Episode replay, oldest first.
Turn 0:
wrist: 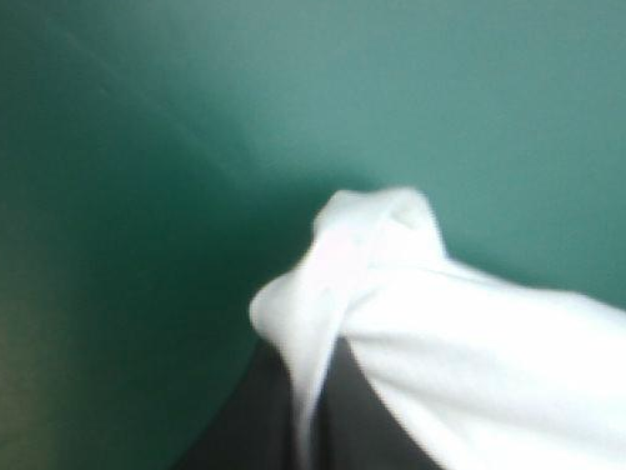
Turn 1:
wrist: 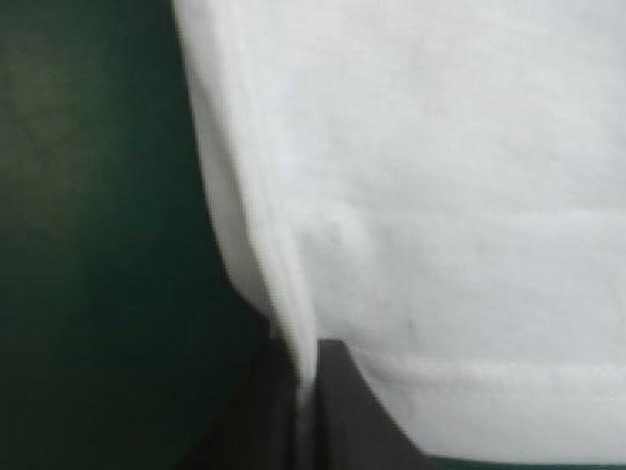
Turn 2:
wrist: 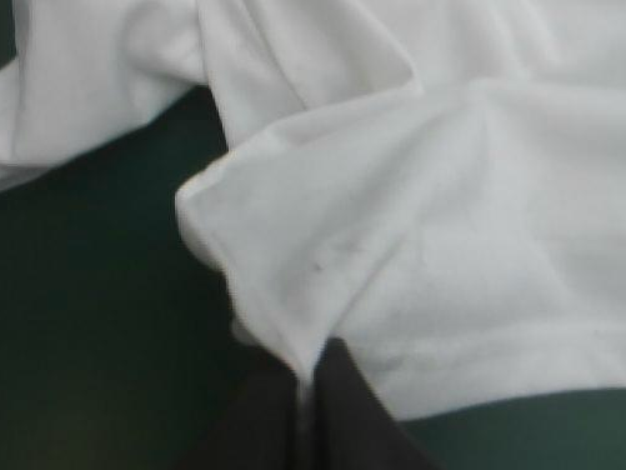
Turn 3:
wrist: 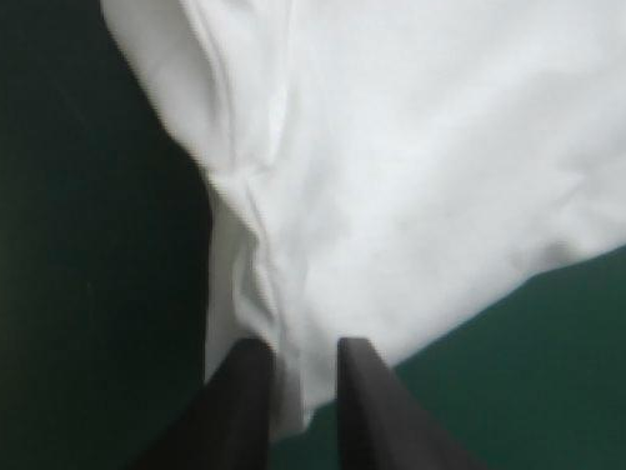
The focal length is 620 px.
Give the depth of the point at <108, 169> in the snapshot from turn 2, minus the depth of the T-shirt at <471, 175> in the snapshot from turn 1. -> 120mm
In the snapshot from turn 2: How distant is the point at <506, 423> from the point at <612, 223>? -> 76mm
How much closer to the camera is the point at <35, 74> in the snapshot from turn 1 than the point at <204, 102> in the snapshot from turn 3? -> 37mm
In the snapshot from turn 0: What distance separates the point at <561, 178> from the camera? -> 174mm
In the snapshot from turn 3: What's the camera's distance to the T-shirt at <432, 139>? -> 162mm
